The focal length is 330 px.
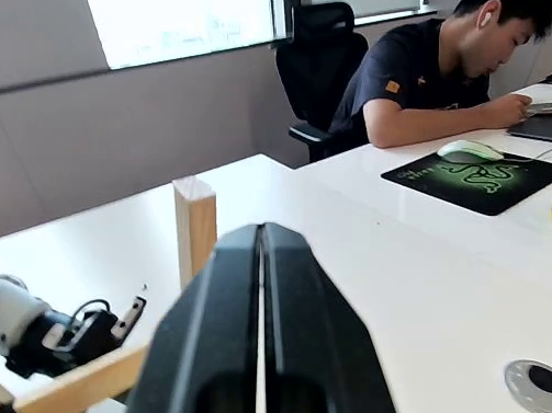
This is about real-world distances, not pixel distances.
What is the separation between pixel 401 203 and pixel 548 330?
1.029 ft

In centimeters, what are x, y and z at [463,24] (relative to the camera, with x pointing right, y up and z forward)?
(50.6, 49.3, 96.5)

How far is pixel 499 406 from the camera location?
297mm

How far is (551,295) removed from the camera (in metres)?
0.408

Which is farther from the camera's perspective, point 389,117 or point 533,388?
point 389,117

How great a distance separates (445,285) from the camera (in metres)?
0.439

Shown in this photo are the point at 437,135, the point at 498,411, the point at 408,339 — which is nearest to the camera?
the point at 498,411

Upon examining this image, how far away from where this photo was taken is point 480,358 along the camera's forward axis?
0.341m

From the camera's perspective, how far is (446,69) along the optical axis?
1.050 meters

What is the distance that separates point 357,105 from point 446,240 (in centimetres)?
59.9

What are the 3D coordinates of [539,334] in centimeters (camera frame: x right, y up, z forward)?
(27.4, -13.5, 35.9)

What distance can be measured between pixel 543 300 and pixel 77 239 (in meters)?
0.753

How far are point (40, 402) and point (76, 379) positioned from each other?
0.023m

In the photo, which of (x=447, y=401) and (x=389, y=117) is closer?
(x=447, y=401)

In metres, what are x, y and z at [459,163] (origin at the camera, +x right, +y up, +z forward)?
(0.399, 0.092, 0.766)

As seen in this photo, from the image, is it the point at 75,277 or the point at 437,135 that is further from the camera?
the point at 437,135

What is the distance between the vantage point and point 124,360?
0.222 meters

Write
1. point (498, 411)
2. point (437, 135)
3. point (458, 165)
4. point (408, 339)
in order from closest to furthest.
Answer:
point (498, 411) < point (408, 339) < point (458, 165) < point (437, 135)

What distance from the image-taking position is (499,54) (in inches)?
37.47

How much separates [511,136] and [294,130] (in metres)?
0.722

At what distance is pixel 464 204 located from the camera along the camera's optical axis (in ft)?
2.010

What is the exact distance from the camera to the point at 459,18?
97.6 centimetres

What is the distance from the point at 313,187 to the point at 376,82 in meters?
0.417
